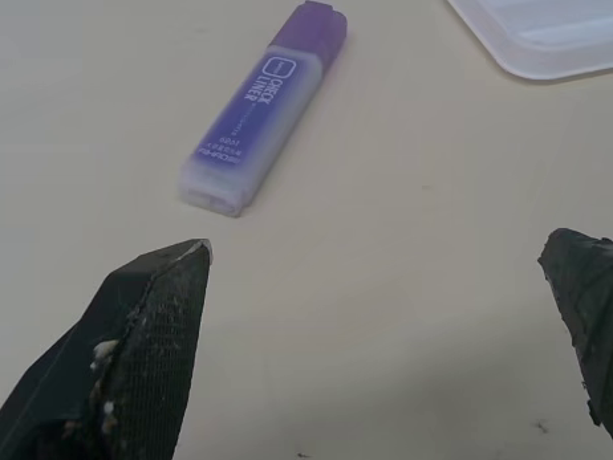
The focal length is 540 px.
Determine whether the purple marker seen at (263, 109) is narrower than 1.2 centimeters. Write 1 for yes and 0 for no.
0
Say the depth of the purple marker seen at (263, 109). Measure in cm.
20 centimeters.
